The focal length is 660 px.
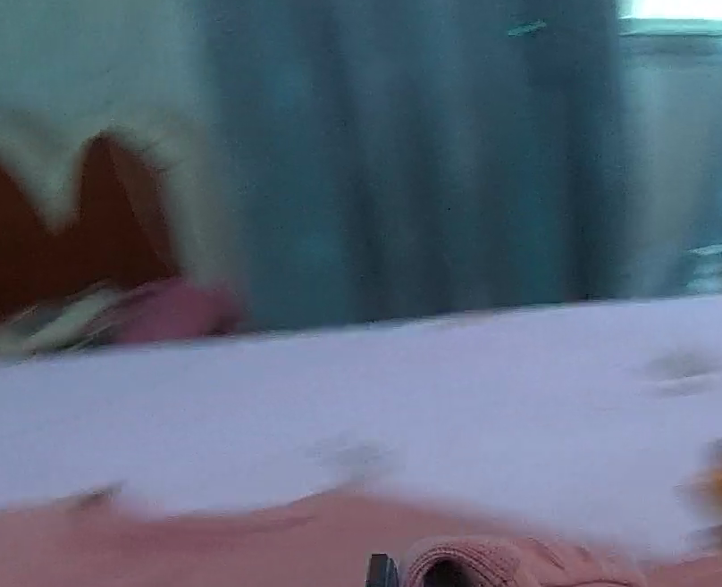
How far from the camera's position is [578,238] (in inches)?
50.10

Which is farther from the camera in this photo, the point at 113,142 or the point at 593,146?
the point at 113,142

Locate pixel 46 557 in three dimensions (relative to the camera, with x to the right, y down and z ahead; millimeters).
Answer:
(-194, 151, 350)

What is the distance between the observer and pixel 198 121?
4.920 feet

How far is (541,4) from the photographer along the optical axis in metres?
1.136

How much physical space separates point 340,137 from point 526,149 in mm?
371

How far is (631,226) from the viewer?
121.9cm

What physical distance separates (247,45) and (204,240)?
48.6 centimetres

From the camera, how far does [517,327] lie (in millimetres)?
515

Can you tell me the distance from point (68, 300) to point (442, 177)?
0.995 metres

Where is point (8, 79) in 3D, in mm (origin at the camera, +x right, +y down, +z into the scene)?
(-949, -619, 1573)

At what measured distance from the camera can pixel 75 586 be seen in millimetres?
322

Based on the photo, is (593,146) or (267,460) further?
(593,146)

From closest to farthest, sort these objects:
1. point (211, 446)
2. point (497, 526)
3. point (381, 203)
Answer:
1. point (497, 526)
2. point (211, 446)
3. point (381, 203)

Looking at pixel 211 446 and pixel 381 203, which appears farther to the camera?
pixel 381 203

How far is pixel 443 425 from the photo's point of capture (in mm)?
415

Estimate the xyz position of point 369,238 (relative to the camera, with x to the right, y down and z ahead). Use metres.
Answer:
(0.017, -0.117, 1.403)

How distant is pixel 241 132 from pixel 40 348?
25.45 inches

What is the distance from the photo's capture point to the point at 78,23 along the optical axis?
1477 mm

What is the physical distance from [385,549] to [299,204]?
1.145 m

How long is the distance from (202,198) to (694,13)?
1.159m

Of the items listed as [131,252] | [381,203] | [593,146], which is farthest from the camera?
[131,252]

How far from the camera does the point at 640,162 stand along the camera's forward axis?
3.958ft
